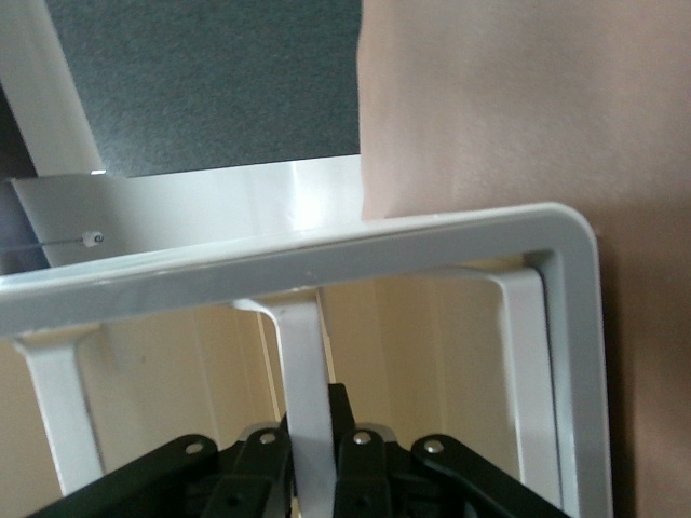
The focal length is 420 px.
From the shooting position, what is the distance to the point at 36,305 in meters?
0.11

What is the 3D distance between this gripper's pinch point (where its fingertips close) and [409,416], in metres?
0.10

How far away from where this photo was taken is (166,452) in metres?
0.11

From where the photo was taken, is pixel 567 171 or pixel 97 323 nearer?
pixel 97 323

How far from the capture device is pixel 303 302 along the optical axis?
0.12 meters

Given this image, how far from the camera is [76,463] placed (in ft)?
0.38

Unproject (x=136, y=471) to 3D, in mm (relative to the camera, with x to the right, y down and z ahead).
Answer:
(-53, 52, 104)

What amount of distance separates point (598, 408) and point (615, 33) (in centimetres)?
10.3

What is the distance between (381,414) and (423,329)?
0.318ft

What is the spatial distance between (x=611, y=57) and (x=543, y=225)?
0.160ft

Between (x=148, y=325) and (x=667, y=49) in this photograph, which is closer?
(x=667, y=49)

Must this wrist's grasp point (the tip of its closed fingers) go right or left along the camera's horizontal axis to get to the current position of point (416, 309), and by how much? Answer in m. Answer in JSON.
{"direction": "right", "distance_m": 0.045}

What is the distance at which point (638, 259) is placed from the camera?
0.11m

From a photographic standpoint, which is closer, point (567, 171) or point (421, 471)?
point (421, 471)

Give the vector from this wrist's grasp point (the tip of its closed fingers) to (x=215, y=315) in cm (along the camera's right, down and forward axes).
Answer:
(-5.2, -3.8, 3.0)

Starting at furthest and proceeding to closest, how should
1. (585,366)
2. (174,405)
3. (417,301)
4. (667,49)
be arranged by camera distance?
(417,301)
(174,405)
(585,366)
(667,49)

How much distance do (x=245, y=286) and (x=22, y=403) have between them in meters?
0.08

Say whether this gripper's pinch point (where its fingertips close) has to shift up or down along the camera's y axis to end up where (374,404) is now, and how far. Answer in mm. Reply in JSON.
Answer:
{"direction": "down", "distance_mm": 31}

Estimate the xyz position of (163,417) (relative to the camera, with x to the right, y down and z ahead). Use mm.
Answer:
(-69, 57, 154)

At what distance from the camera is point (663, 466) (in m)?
0.11

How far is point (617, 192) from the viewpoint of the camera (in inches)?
4.62

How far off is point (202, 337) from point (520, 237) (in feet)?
0.45

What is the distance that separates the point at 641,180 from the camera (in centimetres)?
10.8

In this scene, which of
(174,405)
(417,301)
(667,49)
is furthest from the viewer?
(417,301)

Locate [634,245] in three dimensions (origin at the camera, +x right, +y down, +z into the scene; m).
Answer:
(0.078, -0.005, 0.113)

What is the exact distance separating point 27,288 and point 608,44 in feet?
0.56

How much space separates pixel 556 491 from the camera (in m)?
0.13
